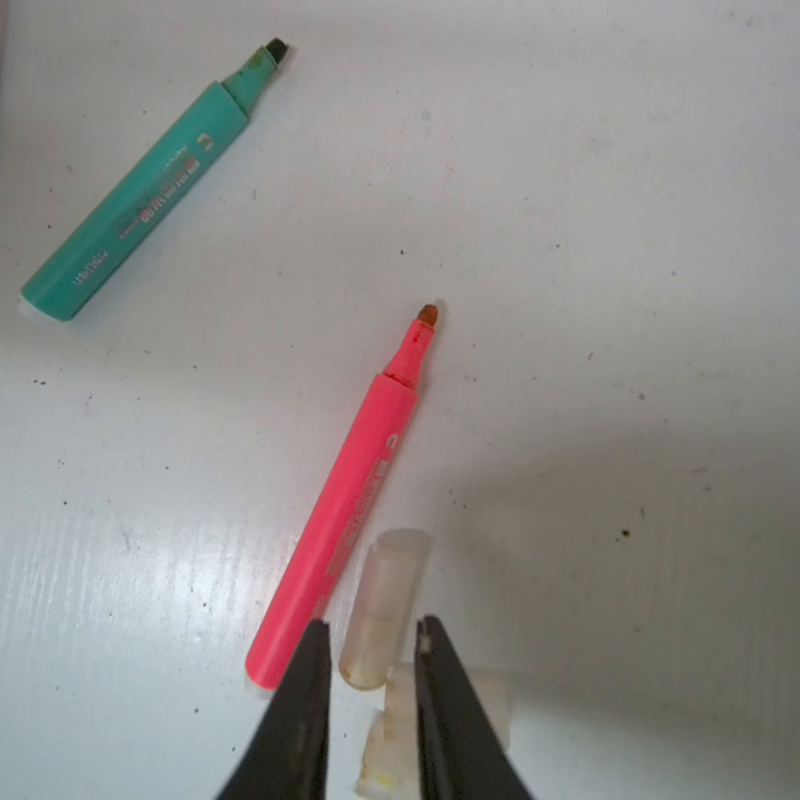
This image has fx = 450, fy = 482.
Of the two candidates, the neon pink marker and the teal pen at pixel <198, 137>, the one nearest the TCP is the neon pink marker.
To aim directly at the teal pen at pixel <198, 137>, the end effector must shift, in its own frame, up.
